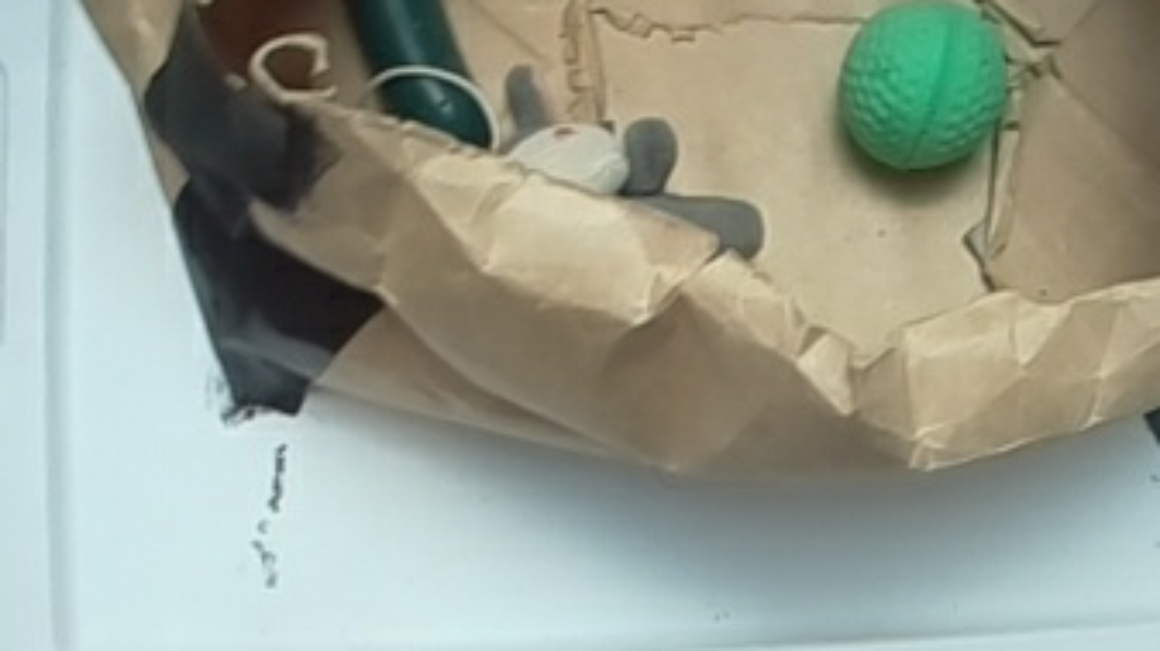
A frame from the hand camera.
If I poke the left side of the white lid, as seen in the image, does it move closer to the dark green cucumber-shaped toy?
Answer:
No.
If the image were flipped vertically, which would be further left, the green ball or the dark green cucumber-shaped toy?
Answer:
The dark green cucumber-shaped toy.
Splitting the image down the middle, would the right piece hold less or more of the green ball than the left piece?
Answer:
More.
